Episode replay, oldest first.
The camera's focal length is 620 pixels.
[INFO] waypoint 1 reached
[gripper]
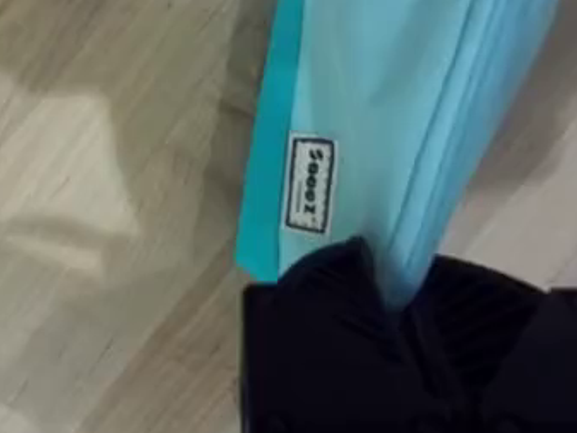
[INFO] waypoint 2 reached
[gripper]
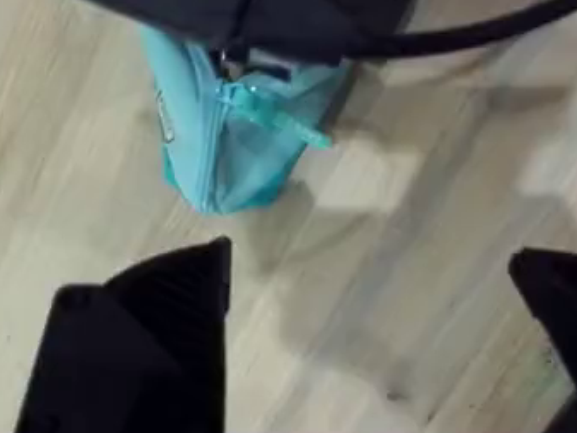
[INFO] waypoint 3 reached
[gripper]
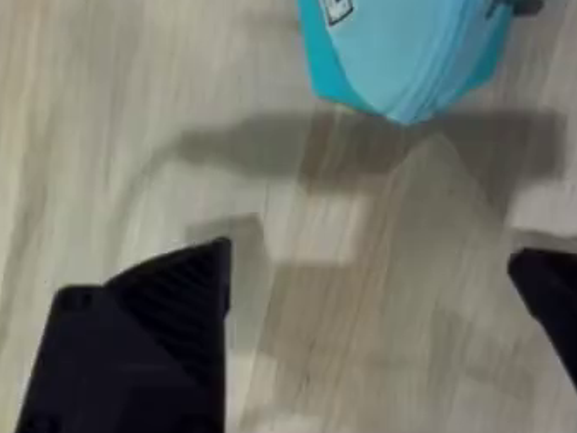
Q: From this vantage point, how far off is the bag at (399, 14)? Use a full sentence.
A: The bag at (399, 14) appears at a camera distance of 8.5 inches.
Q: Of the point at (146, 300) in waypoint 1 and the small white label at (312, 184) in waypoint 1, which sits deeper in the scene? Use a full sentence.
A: Of the point at (146, 300) in waypoint 1 and the small white label at (312, 184) in waypoint 1, the camera is farther from the point at (146, 300) in waypoint 1.
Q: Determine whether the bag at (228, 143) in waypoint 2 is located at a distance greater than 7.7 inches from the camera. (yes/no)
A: Yes.
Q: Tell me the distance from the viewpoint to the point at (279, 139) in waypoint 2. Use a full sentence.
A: Relative to the camera, the point at (279, 139) in waypoint 2 sits at a depth of 15.1 inches.
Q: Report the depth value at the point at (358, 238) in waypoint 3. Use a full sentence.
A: The distance between the lens and the point at (358, 238) in waypoint 3 is 11.4 inches.
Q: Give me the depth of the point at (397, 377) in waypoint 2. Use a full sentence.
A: In camera coordinates, the point at (397, 377) in waypoint 2 has a depth of 16.4 inches.
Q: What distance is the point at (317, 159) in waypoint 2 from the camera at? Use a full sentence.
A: The point at (317, 159) in waypoint 2 appears at a camera distance of 16.2 inches.
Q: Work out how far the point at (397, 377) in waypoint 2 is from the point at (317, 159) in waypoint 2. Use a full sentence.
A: The distance of the point at (397, 377) in waypoint 2 from the point at (317, 159) in waypoint 2 is about 6.0 inches.
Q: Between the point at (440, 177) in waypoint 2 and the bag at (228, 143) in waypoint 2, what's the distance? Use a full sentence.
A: The Euclidean distance from the point at (440, 177) in waypoint 2 to the bag at (228, 143) in waypoint 2 measures 5.4 inches.
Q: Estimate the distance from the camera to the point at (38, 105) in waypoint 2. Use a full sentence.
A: From where the picture was taken, the point at (38, 105) in waypoint 2 is about 17.2 inches away.
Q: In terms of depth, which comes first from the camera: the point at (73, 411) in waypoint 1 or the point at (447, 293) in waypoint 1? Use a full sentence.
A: Of the point at (73, 411) in waypoint 1 and the point at (447, 293) in waypoint 1, the lower depth value goes to the point at (447, 293) in waypoint 1.
